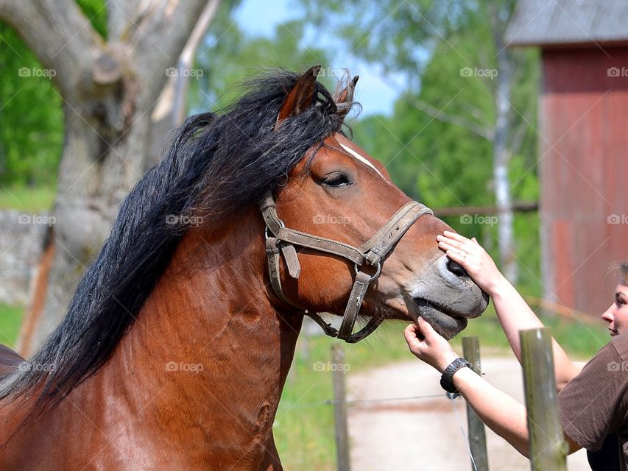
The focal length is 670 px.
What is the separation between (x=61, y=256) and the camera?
23.2 feet

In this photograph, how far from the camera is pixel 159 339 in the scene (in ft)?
8.24

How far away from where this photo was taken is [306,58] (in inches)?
1057

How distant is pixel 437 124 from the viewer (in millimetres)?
28006

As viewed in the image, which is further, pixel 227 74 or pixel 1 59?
pixel 227 74

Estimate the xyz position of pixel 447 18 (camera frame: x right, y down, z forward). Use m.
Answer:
(3.96, -6.46, 20.01)

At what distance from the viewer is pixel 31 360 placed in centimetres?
273

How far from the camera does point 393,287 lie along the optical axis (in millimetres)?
2450

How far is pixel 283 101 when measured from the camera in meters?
2.60

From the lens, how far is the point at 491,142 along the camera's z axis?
88.7 feet

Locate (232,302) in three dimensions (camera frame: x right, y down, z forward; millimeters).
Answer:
(-302, 249, 2492)

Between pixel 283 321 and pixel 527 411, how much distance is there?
930mm

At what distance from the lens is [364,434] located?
7.27m

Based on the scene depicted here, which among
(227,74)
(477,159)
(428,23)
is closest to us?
(428,23)

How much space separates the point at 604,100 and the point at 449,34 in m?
8.04

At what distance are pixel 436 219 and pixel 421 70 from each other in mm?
20443

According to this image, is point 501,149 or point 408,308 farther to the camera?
point 501,149

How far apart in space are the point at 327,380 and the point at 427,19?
13.6 meters

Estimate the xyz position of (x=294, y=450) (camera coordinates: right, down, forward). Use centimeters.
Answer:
(-18, 205, 642)

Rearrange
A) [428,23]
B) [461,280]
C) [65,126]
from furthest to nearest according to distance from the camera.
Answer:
[428,23] > [65,126] > [461,280]

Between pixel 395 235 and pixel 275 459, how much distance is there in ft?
3.37

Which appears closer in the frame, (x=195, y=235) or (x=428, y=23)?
(x=195, y=235)

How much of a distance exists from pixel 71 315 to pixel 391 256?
1.24 meters
